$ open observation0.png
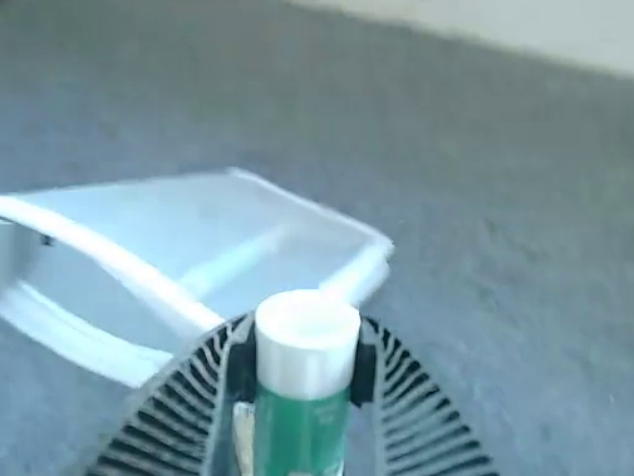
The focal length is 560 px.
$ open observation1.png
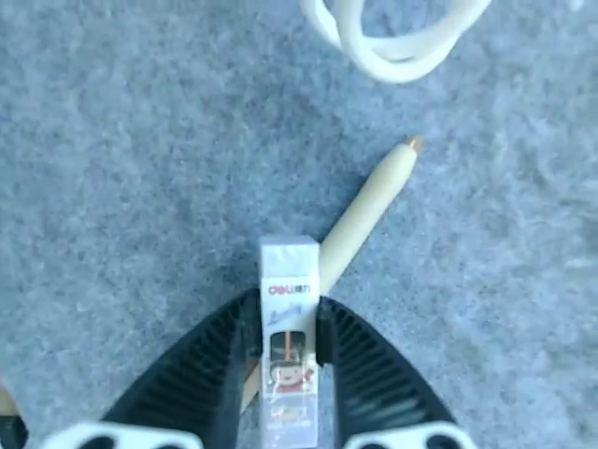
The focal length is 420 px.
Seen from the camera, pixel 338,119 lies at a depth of 143mm.
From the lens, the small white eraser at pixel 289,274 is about 115mm away.
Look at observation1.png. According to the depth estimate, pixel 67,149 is 143mm from the camera.
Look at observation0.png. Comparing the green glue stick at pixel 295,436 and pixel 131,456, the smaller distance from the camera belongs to pixel 131,456.
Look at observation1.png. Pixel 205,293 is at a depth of 141mm.
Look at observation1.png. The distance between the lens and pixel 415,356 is 141mm.
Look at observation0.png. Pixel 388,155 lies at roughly 434mm from the camera.
